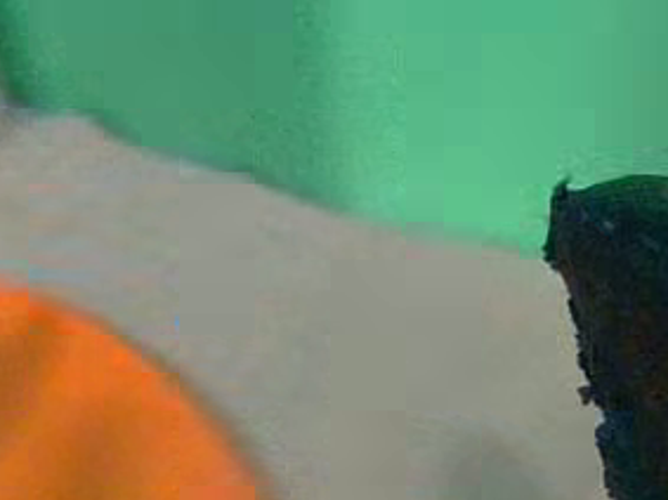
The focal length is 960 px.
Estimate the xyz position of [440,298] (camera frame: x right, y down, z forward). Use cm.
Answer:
(3.3, 1.5, 32.2)

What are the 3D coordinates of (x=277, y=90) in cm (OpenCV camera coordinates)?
(-2.0, -5.6, 33.2)

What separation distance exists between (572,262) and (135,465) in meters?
0.188

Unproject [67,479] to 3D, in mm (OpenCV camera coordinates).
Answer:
(-72, 63, 261)

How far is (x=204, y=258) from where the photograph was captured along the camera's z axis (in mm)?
344

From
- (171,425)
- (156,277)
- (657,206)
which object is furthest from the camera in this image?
(156,277)

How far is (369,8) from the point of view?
291mm

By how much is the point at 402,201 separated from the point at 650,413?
0.243 metres

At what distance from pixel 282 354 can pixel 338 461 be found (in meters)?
0.043

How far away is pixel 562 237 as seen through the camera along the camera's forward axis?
10.4 centimetres

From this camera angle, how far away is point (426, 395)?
293 mm

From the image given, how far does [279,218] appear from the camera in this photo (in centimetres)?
36.0

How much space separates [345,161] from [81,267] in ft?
0.339

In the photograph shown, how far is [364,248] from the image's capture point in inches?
13.57

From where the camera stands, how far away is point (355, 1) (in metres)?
0.293

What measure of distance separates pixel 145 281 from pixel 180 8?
99mm

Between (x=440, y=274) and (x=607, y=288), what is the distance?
0.779 ft

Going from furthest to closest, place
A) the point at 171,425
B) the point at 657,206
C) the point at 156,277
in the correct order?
the point at 156,277
the point at 171,425
the point at 657,206

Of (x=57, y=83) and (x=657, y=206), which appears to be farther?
(x=57, y=83)

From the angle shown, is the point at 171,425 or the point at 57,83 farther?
the point at 57,83

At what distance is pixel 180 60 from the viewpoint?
1.154 feet

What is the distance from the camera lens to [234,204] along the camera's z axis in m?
0.368

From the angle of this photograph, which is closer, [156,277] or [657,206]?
[657,206]
